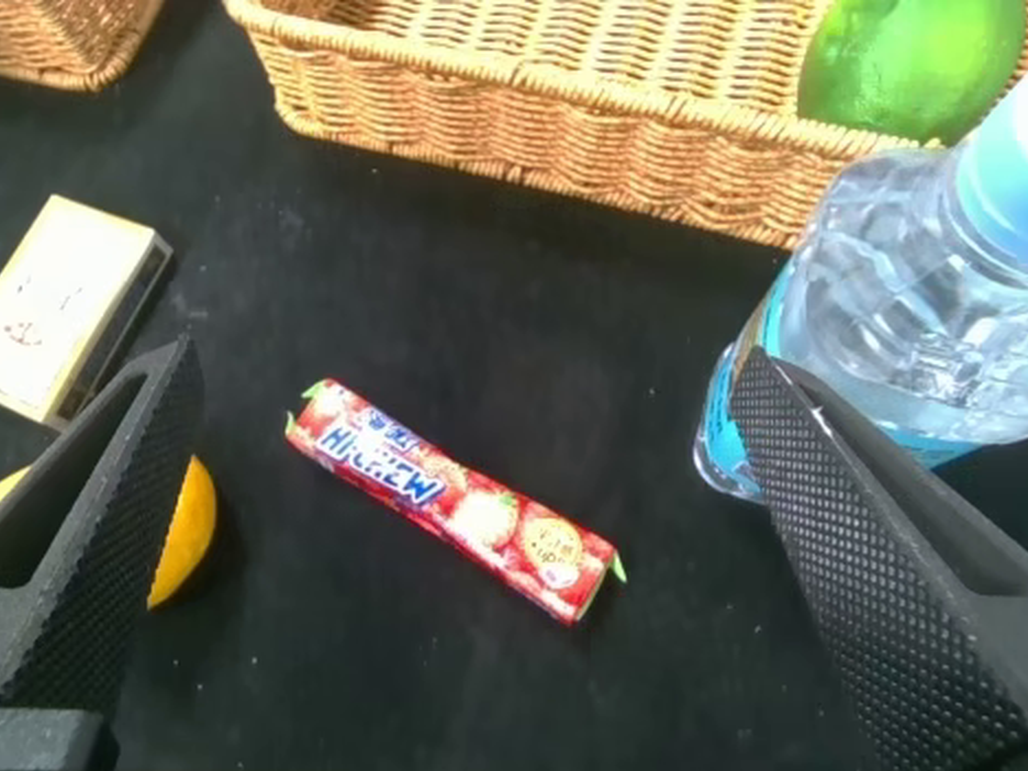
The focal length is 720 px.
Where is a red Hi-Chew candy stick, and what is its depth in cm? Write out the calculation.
Pixel: (453, 499)
Endpoints: (304, 398), (598, 590)
Size in pixels = √((598 − 304)² + (590 − 398)²) = 351 px
Real size ≈ 12.9 cm
Depth = focal length × real size ÷ size in pixels = 720 × 12.9 ÷ 351 = 26.5 cm
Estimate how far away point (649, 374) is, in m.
0.270
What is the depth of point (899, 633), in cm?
8.0
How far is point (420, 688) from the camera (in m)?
0.251
